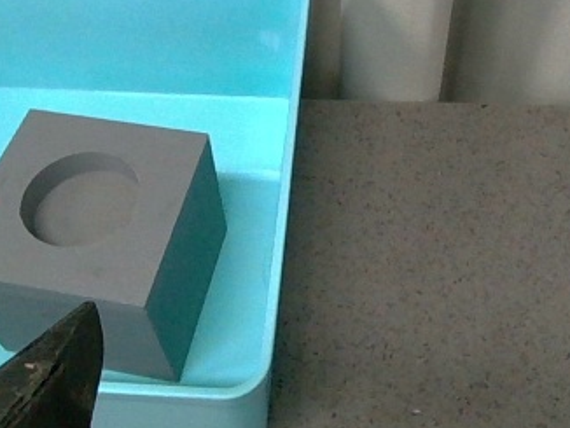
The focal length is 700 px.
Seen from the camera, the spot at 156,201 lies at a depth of 30.0 centimeters.
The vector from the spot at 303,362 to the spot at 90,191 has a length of 12.9 centimeters.
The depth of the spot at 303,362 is 34.3 centimeters.
